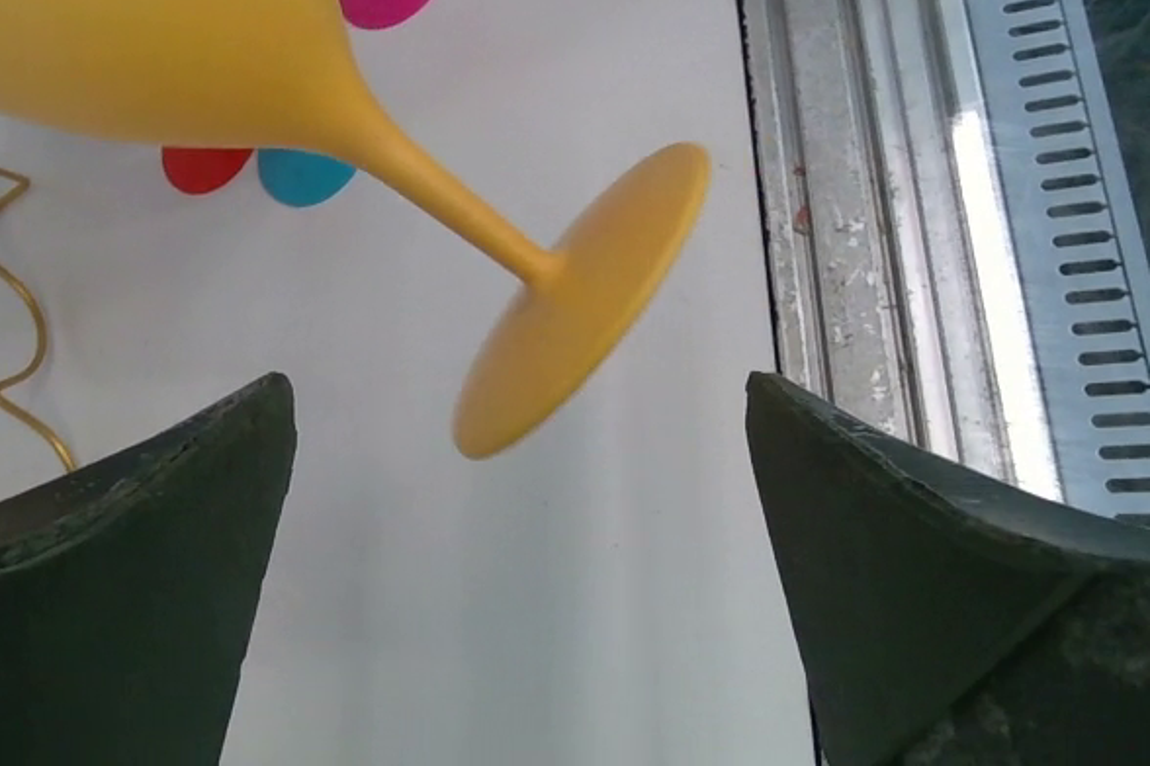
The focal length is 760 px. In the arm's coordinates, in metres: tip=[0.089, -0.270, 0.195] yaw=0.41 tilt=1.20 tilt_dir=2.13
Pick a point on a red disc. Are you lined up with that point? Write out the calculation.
Red disc: pixel (196, 170)
Where the gripper would land if lowered vertically: (518, 393)
Gap right in the image ≈ -0.280 m
Gap up in the image ≈ 0.183 m
Image right, in the arm's axes = (cos(yaw), sin(yaw)) = (cos(0.41), sin(0.41)) = (0.917, 0.399)
Image up, in the arm's axes = (-sin(yaw), cos(yaw)) = (-0.399, 0.917)
Move = gap right × image right + gap up × image up = -0.280 × (0.917, 0.399) + 0.183 × (-0.399, 0.917) = (-0.330, 0.056) m
Goal = tip + move = (0.089, -0.270) + (-0.330, 0.056) = (-0.241, -0.214) m
Distance to move = √((-0.330)² + 0.056²) = 0.335 m
Lined up (within 0.02 m)? 0.335 ≥ 0.02, so no
